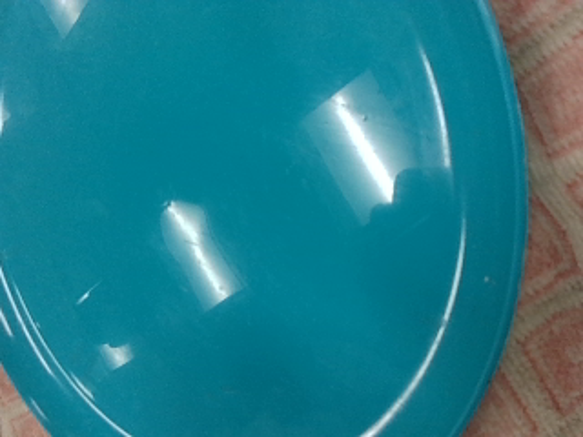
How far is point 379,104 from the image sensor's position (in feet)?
0.361

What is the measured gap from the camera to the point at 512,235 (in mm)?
94

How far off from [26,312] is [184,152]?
0.083 metres

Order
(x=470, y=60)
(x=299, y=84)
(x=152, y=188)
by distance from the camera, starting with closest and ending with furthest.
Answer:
(x=470, y=60) < (x=299, y=84) < (x=152, y=188)

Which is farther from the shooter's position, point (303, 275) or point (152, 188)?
point (152, 188)

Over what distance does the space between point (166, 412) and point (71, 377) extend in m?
0.037

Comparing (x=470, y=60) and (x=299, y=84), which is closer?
(x=470, y=60)

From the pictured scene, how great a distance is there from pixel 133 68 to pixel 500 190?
0.095 m

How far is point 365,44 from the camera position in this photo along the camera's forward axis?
0.361ft

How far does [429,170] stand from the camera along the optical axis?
106 mm

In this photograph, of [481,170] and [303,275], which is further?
[303,275]

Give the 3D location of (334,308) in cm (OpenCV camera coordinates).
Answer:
(0.7, 2.0, 12.0)

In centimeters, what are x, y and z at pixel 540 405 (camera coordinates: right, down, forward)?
(4.5, 3.5, 10.5)

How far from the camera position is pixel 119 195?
0.492ft

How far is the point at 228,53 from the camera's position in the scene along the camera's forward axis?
0.127m

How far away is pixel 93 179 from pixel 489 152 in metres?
0.106

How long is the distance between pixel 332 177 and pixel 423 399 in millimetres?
48

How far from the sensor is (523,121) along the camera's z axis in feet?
0.325

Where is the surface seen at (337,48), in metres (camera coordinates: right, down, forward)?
(0.007, -0.034, 0.113)

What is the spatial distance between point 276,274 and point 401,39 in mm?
57

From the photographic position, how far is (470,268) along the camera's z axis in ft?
0.334

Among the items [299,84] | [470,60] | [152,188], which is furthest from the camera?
[152,188]

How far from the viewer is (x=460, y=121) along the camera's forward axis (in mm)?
100
